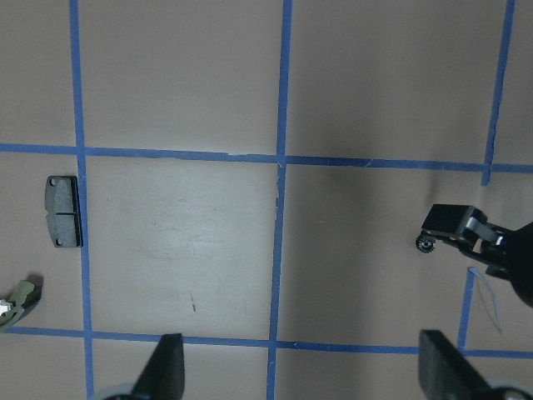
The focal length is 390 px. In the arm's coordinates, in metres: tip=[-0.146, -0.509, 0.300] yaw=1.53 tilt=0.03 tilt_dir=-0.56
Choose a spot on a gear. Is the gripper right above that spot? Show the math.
Gear: at (425, 243)
Spot straight below the gripper: (285, 212)
Gap right in the image: about 0.168 m
Gap up in the image: about -0.040 m
Image right, in the arm's axes = (cos(yaw), sin(yaw)) = (cos(1.53), sin(1.53)) = (0.041, 0.999)
Image up, in the arm's axes = (-sin(yaw), cos(yaw)) = (-0.999, 0.041)
Move = gap right * image right + gap up * image up = 0.168 * (0.041, 0.999) + (-0.040) * (-0.999, 0.041) = (0.047, 0.166) m
New position = tip + move = (-0.146, -0.509) + (0.047, 0.166) = (-0.099, -0.343) m
Distance to move = sqrt(0.047^2 + 0.166^2) = 0.173 m
Lined up (within 0.02 m)? 0.173 >= 0.02, so no
